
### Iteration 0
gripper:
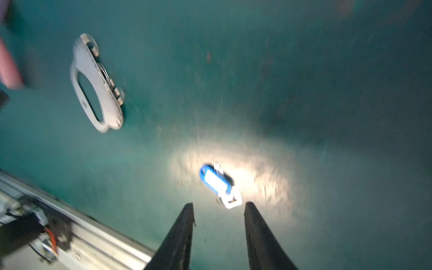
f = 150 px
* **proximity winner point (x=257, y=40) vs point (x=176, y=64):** Point (x=257, y=40)
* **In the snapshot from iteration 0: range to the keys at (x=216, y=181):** 7.4 inches

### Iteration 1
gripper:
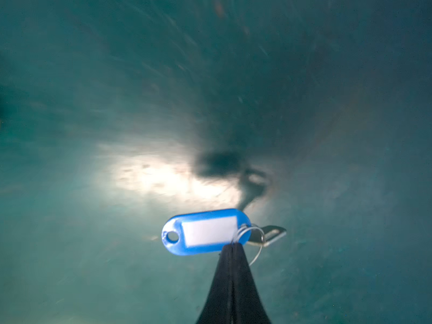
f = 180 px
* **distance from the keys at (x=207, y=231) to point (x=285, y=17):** 5.0 inches
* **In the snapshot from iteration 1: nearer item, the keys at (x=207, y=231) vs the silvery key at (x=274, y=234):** The keys

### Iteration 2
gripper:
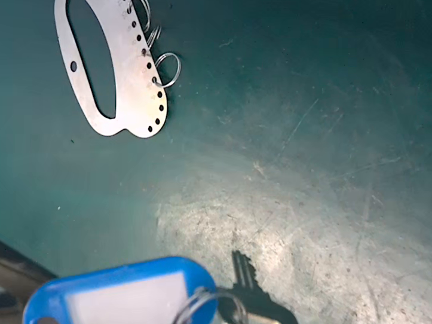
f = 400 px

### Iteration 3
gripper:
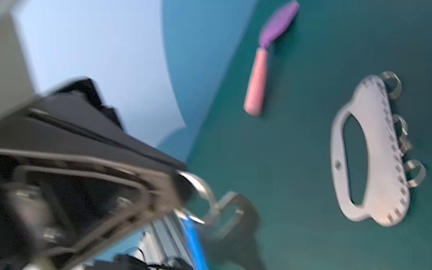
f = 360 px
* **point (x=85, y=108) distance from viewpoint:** 6.5 inches
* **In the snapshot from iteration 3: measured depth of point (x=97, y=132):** 6.0 inches
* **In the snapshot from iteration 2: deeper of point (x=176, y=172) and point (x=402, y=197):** Point (x=176, y=172)
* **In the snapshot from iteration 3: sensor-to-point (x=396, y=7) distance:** 14.7 inches
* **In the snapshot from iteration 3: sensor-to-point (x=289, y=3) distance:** 24.0 inches
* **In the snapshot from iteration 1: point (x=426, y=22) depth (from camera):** 3.8 inches
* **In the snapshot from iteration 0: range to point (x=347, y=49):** 5.3 inches
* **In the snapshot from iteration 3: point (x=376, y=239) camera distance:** 11.8 inches
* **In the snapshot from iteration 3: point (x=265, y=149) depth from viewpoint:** 20.0 inches
